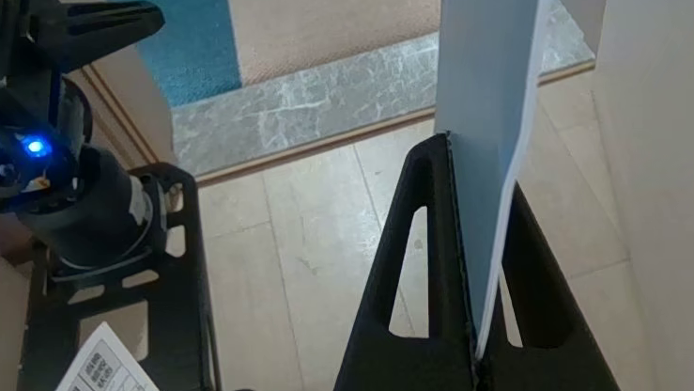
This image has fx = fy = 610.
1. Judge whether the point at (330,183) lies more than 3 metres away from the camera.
No.
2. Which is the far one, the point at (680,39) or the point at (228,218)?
The point at (228,218) is further.
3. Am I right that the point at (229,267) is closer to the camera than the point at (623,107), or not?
No.
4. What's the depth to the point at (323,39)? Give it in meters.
Its depth is about 1.451 metres.
